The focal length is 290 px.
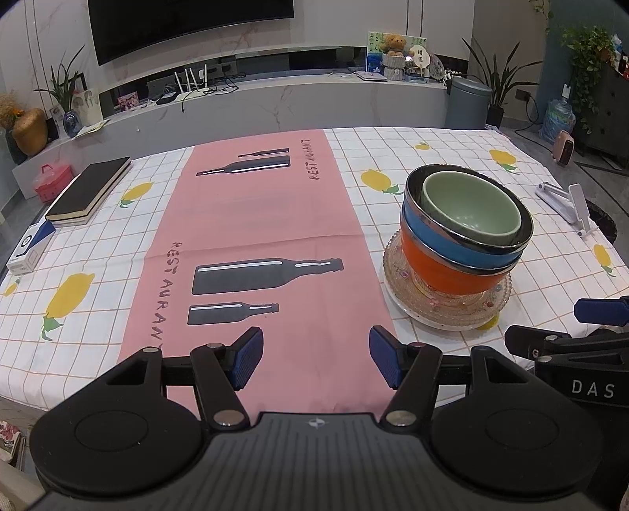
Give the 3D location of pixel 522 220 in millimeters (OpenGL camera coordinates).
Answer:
(195, 40, -224)

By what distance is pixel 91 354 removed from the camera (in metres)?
0.251

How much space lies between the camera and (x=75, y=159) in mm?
1343

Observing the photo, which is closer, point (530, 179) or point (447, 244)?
point (447, 244)

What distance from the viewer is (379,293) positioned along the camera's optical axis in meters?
0.308

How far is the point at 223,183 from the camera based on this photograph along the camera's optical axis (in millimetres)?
464

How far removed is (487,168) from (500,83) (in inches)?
61.11

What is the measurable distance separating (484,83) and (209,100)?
68.35 inches

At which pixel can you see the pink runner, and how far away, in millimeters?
(254, 220), 394 millimeters

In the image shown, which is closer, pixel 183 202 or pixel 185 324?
pixel 185 324

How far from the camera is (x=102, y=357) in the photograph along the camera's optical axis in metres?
0.250

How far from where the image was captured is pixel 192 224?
1.295ft

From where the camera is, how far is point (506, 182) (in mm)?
466

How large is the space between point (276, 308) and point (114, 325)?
0.198 m

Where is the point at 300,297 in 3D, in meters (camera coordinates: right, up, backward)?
(-0.016, -0.036, -0.306)

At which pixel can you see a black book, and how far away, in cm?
[88, 190], 45.8 cm

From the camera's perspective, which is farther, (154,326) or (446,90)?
(446,90)

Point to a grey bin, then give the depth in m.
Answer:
(468, 102), 1.248 m

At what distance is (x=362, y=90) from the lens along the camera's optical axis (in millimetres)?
1388

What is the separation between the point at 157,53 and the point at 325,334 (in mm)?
1880
